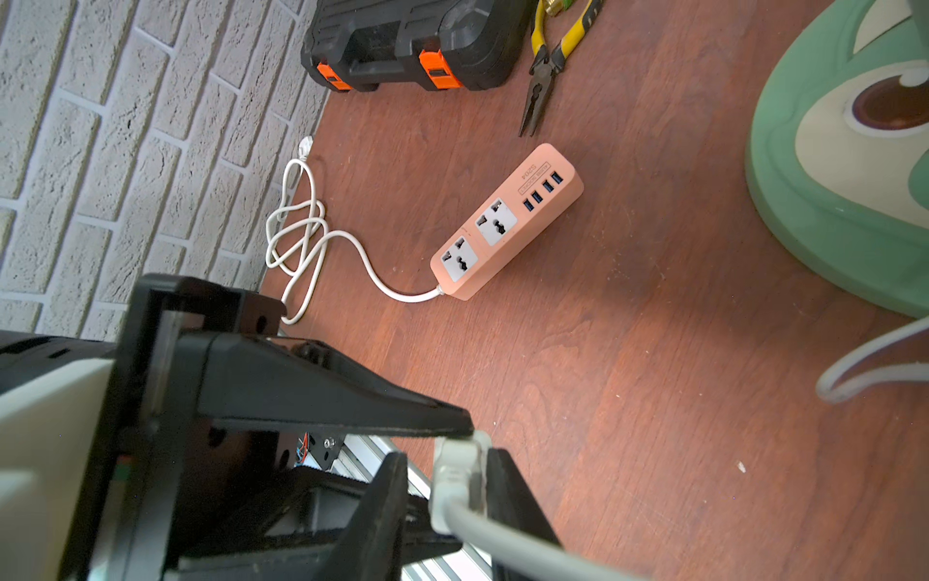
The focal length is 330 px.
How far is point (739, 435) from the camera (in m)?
0.21
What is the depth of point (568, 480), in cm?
26.6
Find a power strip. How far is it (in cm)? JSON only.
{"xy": [543, 186], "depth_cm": 29.0}
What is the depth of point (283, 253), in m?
0.58
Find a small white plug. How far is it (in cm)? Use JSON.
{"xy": [453, 451], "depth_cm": 9.0}
